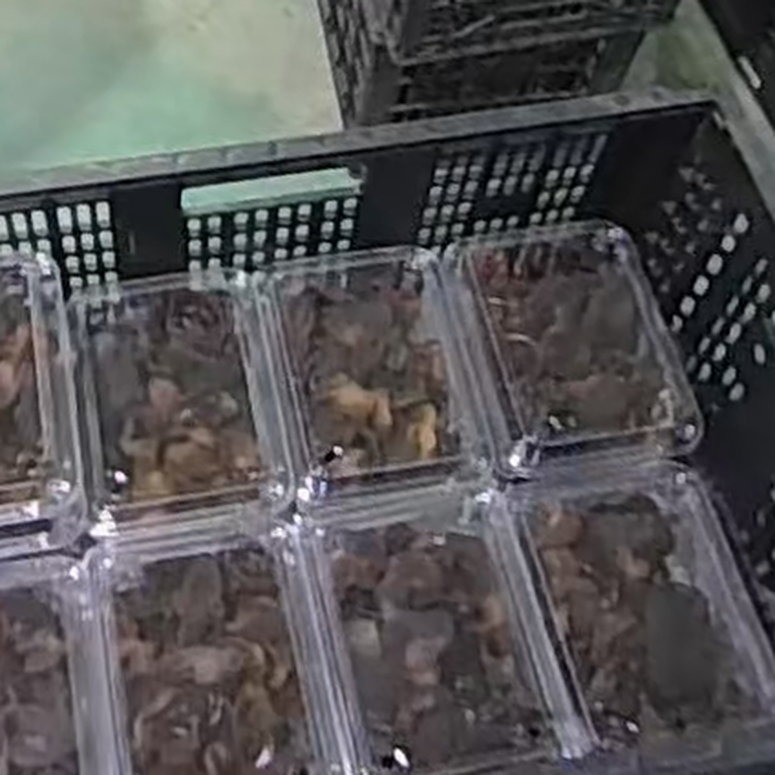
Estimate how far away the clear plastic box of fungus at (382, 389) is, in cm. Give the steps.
Endpoints: (346, 255), (405, 486)
Physical span ≈ 15.7 cm
Span in the image = √((405 - 346)² + (486 - 255)²) = 238 px
Focal length ≈ 1250 px
Depth = focal length × physical span / span in the image = 1250 × 15.7 / 238 = 82.5 cm
